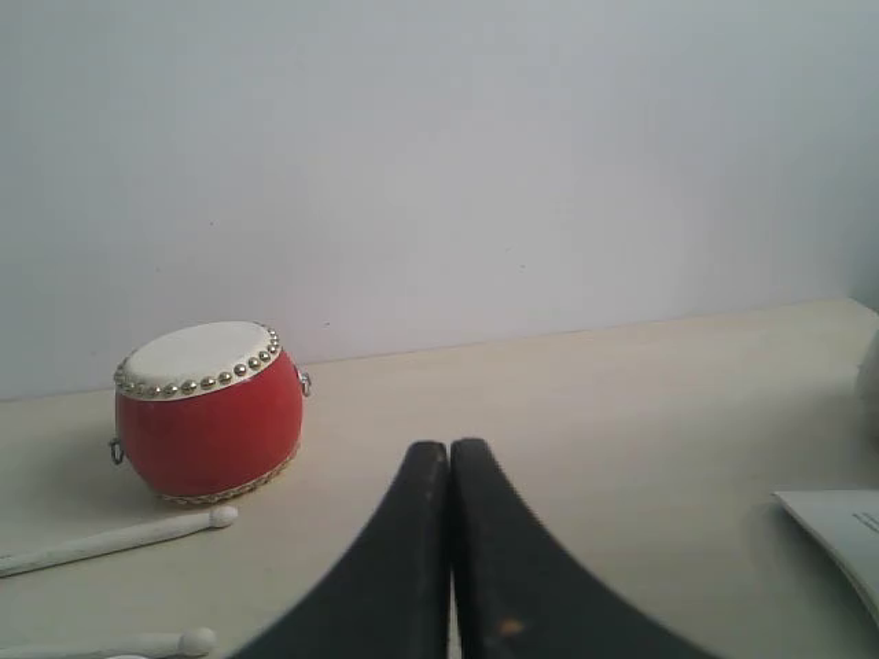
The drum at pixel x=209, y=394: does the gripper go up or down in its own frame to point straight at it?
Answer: Move down.
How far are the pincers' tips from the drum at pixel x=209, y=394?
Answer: Looks like 15.3 in.
